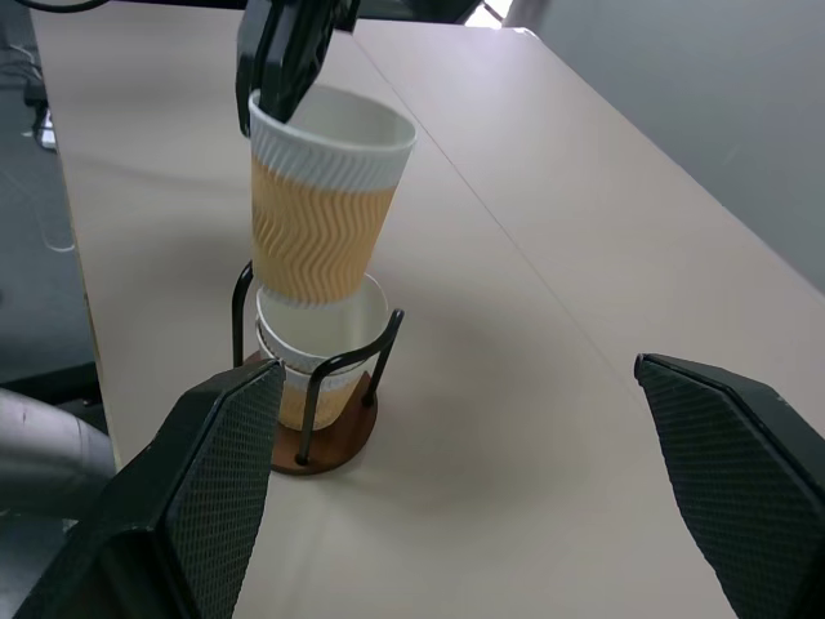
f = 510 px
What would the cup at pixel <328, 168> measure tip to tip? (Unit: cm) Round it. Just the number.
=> 10
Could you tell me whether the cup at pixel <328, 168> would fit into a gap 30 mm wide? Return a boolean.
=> false
